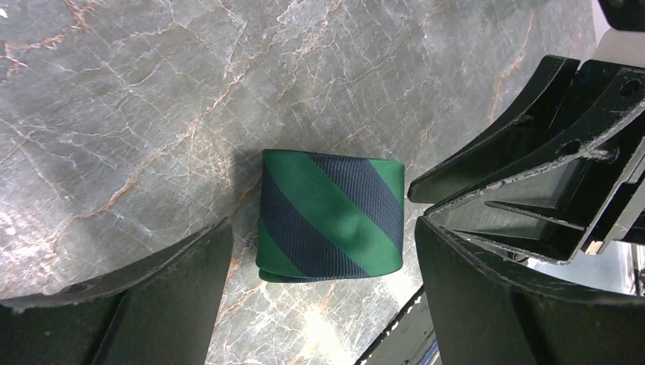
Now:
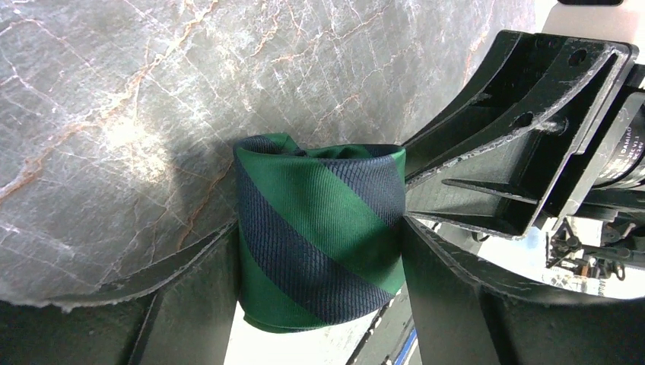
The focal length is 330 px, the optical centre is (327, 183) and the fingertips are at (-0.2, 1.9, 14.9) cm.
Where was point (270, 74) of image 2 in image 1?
[289, 114]
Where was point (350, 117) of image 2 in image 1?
[362, 144]
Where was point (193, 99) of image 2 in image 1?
[231, 135]
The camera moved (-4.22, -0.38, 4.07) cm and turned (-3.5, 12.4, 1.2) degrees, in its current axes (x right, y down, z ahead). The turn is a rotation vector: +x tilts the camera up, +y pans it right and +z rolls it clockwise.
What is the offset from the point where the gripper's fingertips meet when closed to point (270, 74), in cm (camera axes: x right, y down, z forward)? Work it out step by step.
Same point in image 1: (289, 114)
Lens distortion: small
Without the rotation = (289, 114) rotated by (3.5, -12.4, -1.2) degrees = (211, 90)
Shift in x = 211 - 270 = -59 px
Pixels from centre = 211 - 327 = -116 px
Depth = (focal length * move right - pixels from centre * move ahead) / shift = (330 * (-4.22) - (-116) * 4.07) / (-59) = (-1392.6 - (-472.12)) / (-59) = -920.48 / (-59) = 15.6 cm
Right of the camera = (x - centre x) * depth / focal length = (270 - 327) * 15.6 / 330 = -2.7 cm
Down from the camera = (y - centre y) * depth / focal length = (74 - 183) * 15.6 / 330 = -5.2 cm
From the fingertips = (right, down, depth) - fingertips = (-2.7, -5.2, 15.6) - (-0.2, 1.9, 14.9) = (-2.5, -7.1, 0.7) cm
Between the fingers? no
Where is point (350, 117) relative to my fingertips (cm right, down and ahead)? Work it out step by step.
Same point in image 1: (362, 144)
Lens distortion: small
Without the rotation = (362, 144) rotated by (3.5, -12.4, -1.2) degrees = (289, 123)
Shift in x = 289 - 350 = -61 px
Pixels from centre = 289 - 327 = -38 px
Depth = (focal length * move right - pixels from centre * move ahead) / shift = (330 * (-4.22) - (-38) * 4.07) / (-61) = (-1392.6 - (-154.66)) / (-61) = -1237.94 / (-61) = 20.3 cm
Right of the camera = (x - centre x) * depth / focal length = (350 - 327) * 20.3 / 330 = 1.4 cm
Down from the camera = (y - centre y) * depth / focal length = (117 - 183) * 20.3 / 330 = -4.1 cm
From the fingertips = (right, down, depth) - fingertips = (1.4, -4.1, 20.3) - (-0.2, 1.9, 14.9) = (1.6, -6.0, 5.4) cm
Between the fingers? no
